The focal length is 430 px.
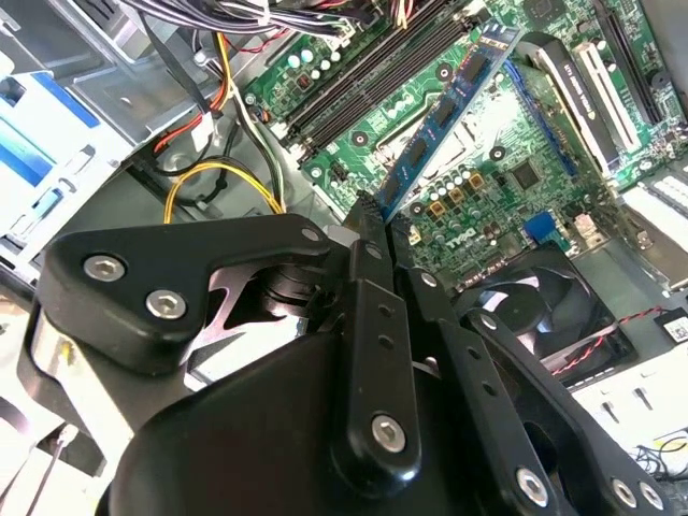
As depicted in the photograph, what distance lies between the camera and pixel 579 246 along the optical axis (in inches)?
12.84

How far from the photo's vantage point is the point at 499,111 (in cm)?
30.7

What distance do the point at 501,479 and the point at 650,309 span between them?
232mm

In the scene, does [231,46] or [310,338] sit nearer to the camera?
[310,338]

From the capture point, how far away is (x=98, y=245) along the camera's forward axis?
0.077 metres

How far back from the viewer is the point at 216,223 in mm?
99

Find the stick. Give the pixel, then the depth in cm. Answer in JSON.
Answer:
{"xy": [446, 113], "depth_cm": 15.6}

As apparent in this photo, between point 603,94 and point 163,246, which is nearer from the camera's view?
point 163,246

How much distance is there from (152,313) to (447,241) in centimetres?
32.1

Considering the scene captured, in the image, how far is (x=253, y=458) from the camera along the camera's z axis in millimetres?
58

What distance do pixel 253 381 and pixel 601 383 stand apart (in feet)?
0.758

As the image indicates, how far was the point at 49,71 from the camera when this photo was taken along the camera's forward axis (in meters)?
0.162

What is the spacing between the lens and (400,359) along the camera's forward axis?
3.13 inches

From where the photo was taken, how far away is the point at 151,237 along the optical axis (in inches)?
3.35

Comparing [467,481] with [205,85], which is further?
[205,85]

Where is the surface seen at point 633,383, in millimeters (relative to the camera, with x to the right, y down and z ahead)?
(158, 69, 228)

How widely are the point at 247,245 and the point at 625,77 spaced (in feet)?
1.010

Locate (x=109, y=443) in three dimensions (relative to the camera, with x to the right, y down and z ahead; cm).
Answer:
(-3.7, 3.0, 6.7)
